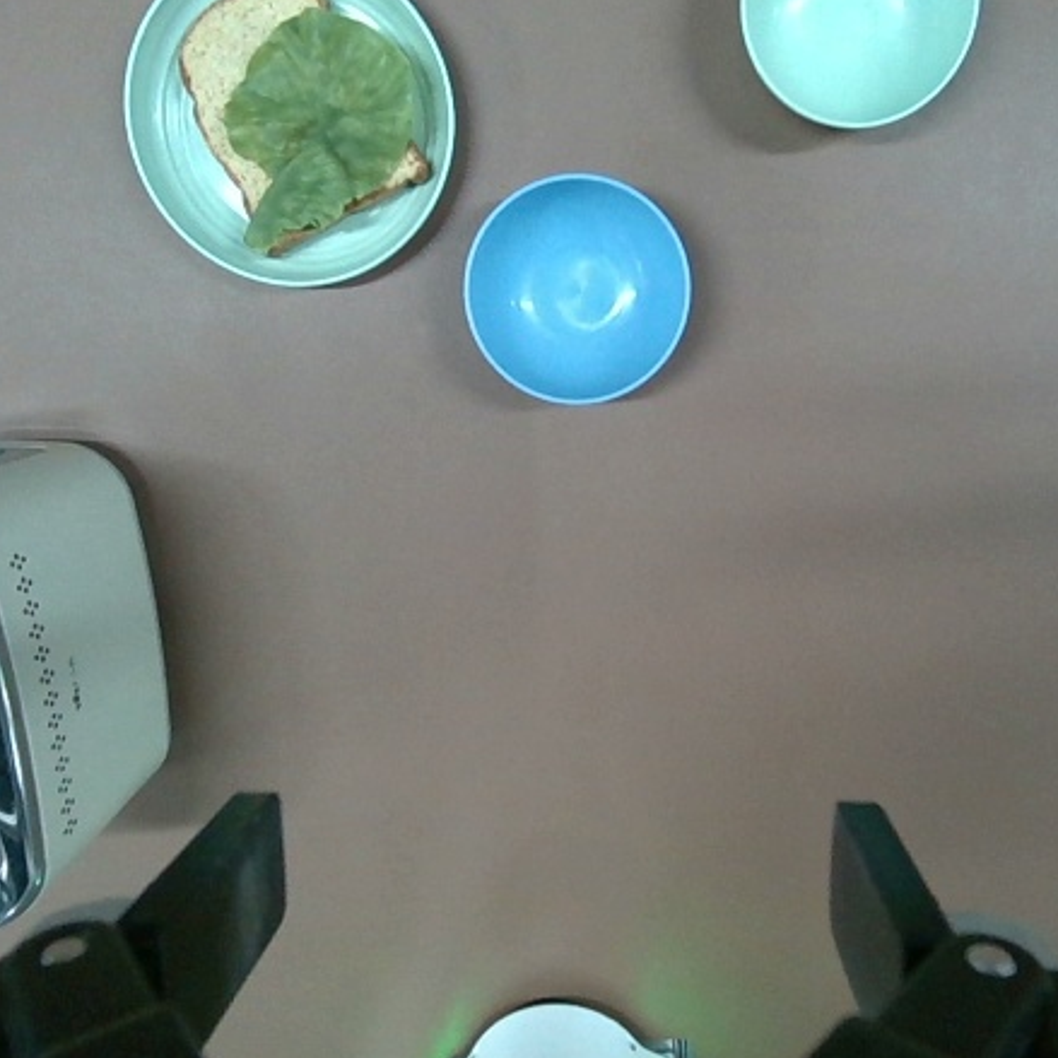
Mirror this picture across its horizontal midline: is the green plate seen at (184,177) now left or right of centre?
left

Suppose another picture is butted against this photo's left edge. Is the green plate seen at (184,177) nearer that shared border than the opposite edge?
yes

